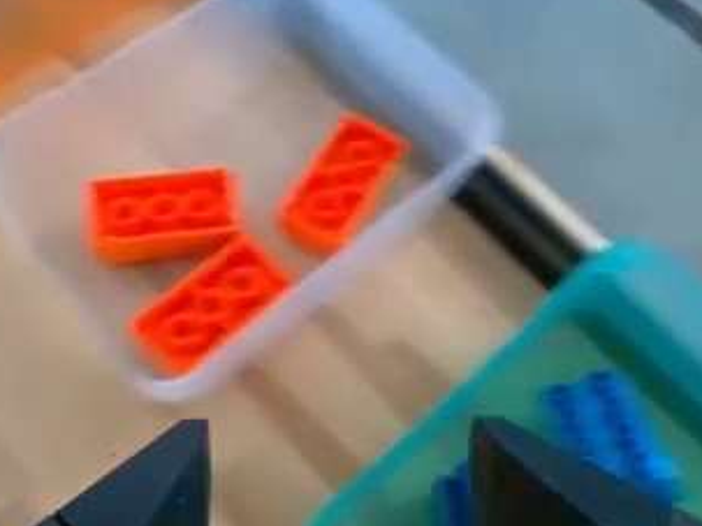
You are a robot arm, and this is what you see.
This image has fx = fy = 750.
The width of the red-orange block at 235,283 is 3 cm.
The physical length of the red-orange block at 235,283 comes to roughly 7 cm.
In camera coordinates, the red-orange block at 235,283 has a depth of 32 cm.
